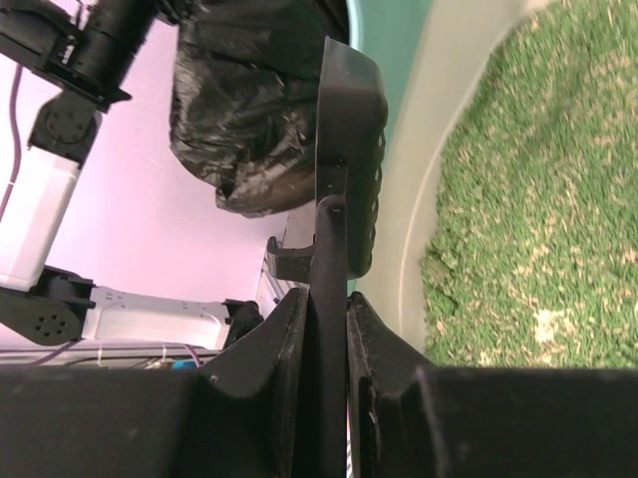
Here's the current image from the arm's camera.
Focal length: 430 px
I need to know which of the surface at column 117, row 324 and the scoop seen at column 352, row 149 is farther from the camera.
The surface at column 117, row 324
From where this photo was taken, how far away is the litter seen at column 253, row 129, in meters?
Roughly 0.362 m
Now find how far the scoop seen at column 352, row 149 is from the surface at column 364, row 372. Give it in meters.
Roughly 0.103 m
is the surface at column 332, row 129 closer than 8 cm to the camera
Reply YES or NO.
NO
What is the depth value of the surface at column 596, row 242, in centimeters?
Roughly 28.1 cm
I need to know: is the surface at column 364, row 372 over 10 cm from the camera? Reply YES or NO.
NO
